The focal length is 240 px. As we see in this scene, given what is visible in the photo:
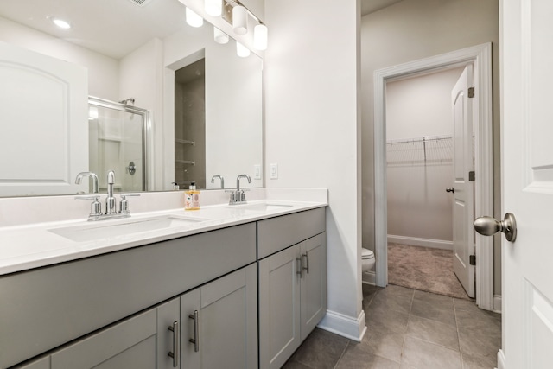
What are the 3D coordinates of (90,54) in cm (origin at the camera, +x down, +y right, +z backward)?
(-56, -80, -102)

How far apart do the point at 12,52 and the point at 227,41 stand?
1155 mm

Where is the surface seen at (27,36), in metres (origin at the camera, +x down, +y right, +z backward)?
(-0.54, -0.90, -0.86)

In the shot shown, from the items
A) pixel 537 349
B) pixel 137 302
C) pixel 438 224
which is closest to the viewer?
pixel 537 349

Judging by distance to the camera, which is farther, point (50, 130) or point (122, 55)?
point (122, 55)

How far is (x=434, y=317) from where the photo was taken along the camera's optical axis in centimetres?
169

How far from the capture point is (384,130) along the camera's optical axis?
223cm

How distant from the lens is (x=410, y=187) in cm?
353

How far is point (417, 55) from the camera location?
7.11 feet

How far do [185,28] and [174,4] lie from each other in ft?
0.37

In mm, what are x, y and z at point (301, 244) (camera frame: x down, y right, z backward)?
(332, 142, -1321)

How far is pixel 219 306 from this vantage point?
84cm

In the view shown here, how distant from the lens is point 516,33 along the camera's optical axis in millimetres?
491

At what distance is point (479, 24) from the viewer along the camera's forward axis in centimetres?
189

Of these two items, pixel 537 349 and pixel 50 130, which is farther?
pixel 50 130

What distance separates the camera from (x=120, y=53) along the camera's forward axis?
3.65 feet

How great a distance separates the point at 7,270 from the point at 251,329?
789 mm

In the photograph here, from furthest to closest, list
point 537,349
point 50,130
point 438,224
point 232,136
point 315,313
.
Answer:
point 438,224
point 232,136
point 315,313
point 50,130
point 537,349

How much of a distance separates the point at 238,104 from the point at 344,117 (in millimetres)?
780

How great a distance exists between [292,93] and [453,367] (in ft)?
6.17

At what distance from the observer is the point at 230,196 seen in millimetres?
1638

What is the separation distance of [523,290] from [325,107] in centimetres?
136

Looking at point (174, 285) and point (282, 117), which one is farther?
point (282, 117)
